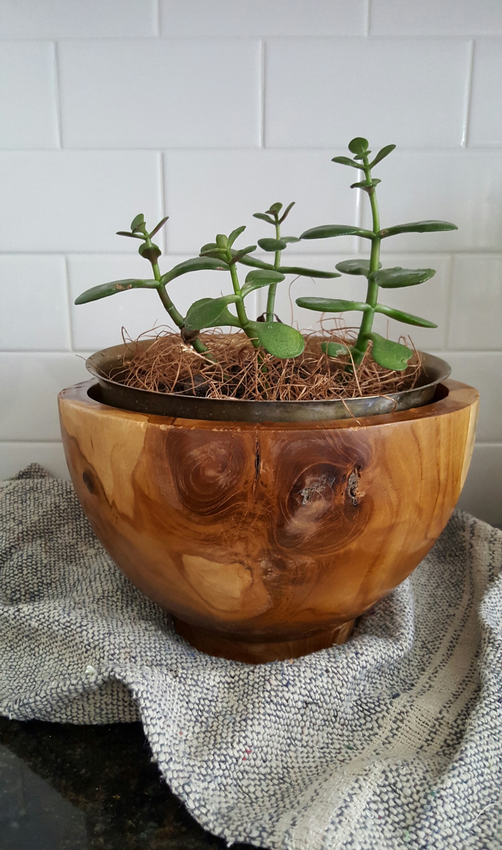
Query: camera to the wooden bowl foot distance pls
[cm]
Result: approximately 46 cm
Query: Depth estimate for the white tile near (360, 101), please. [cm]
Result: approximately 62 cm
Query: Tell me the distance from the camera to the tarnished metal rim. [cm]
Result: approximately 38 cm
